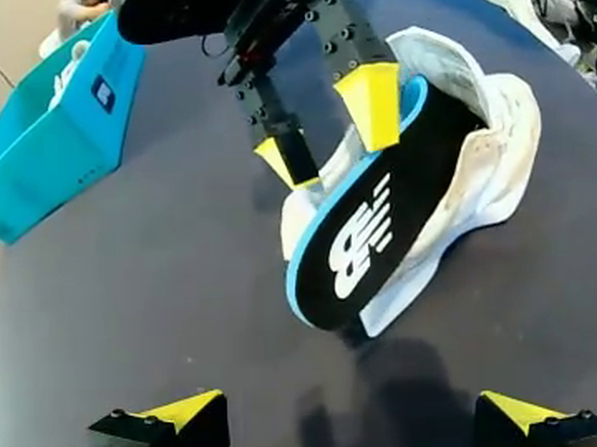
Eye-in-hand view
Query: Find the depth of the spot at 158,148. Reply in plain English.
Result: Around 0.442 meters.
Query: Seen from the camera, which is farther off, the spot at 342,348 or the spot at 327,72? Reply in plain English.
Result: The more distant is the spot at 327,72.
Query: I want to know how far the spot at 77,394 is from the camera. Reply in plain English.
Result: 0.296 meters, roughly.
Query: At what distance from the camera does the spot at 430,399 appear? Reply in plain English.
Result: Maybe 0.214 meters.
